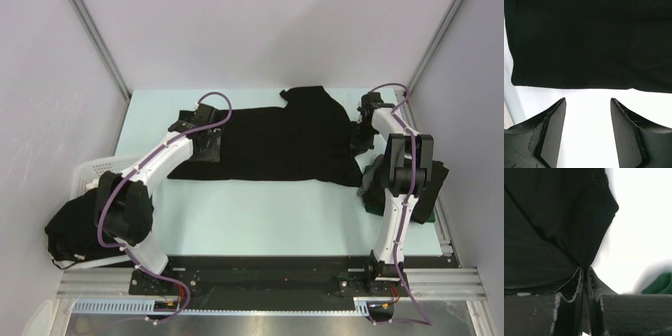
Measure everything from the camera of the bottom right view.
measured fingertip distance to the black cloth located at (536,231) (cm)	6.3
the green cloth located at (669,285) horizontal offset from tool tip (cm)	8.4 right
